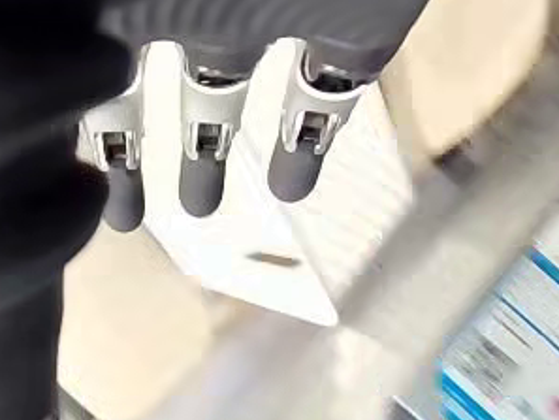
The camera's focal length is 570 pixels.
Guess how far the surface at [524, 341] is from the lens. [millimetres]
284 mm.
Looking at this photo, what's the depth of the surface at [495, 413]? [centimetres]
26 cm.
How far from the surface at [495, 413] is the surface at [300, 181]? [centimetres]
16 cm.
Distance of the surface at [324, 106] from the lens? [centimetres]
14 cm.
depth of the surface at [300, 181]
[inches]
7 in.
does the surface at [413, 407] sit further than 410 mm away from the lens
No.
